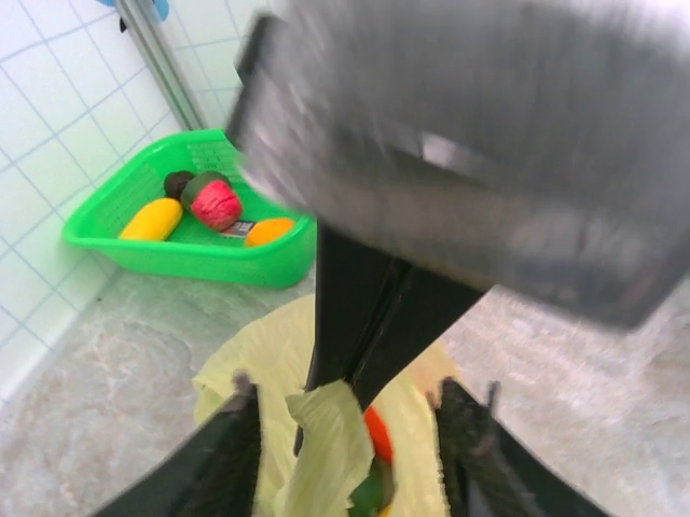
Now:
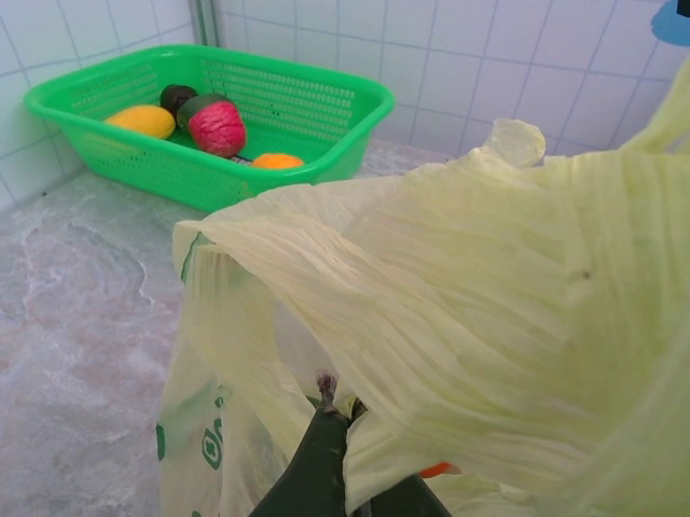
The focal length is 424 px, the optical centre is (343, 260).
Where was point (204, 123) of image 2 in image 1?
[203, 206]
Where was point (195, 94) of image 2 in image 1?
[191, 176]
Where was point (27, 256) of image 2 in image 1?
[101, 360]
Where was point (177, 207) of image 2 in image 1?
[202, 283]
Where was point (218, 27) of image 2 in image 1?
[194, 105]
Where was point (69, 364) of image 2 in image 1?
[155, 441]
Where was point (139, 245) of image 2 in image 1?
[181, 326]
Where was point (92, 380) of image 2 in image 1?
[174, 449]
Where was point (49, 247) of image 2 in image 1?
[114, 347]
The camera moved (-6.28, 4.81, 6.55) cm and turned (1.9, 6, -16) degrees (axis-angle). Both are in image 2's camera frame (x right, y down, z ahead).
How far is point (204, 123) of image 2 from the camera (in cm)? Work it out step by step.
Match in image 1: (203, 206)
Lens distortion: small
With the camera's turn undone = (203, 206) rotated by (-1.9, -6, 16) degrees = (173, 174)
Parallax in y = 174 - 123 = 51 px
Pixels from centre = 174 - 260 = -86 px
Depth = (focal length * move down - pixels from centre * move ahead) / parallax = (424 * 4.81 - (-86) * 6.55) / 51 = (2039.44 - (-563.3)) / 51 = 2602.74 / 51 = 51.0 cm
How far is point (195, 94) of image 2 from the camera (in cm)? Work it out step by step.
Match in image 1: (191, 176)
Lens distortion: small
With the camera's turn undone = (191, 176) rotated by (-1.9, -6, 16) degrees = (169, 141)
Parallax in y = 141 - 94 = 47 px
Pixels from centre = 141 - 260 = -119 px
Depth = (focal length * move down - pixels from centre * move ahead) / parallax = (424 * 4.81 - (-119) * 6.55) / 47 = (2039.44 - (-779.45)) / 47 = 2818.89 / 47 = 60.0 cm
